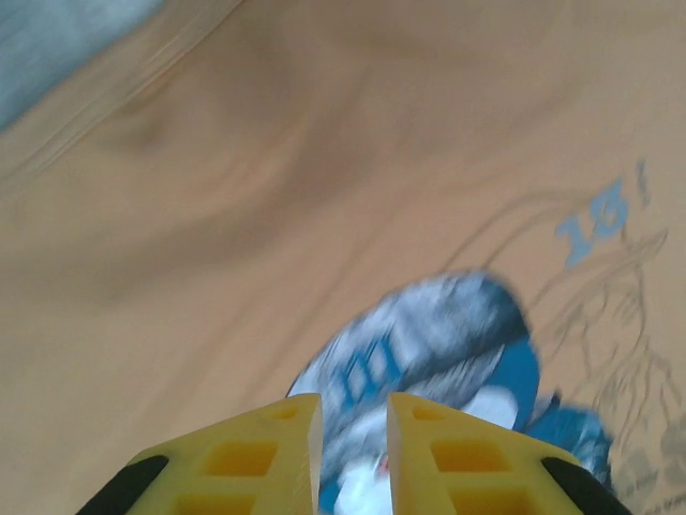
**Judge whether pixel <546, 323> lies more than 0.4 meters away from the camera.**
No

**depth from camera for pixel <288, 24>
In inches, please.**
About 5.1 inches

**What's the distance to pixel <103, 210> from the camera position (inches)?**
About 5.1 inches

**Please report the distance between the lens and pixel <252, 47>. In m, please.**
About 0.129 meters

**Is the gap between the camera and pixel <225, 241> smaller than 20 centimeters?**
Yes

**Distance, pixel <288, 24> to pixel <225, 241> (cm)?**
About 7.4 centimeters

